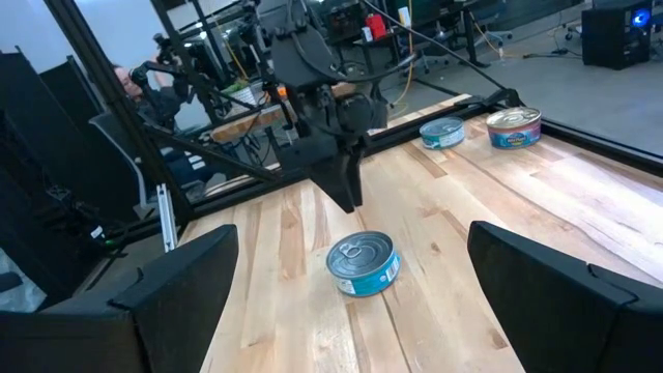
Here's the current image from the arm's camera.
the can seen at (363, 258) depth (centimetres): 41
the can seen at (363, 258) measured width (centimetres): 8
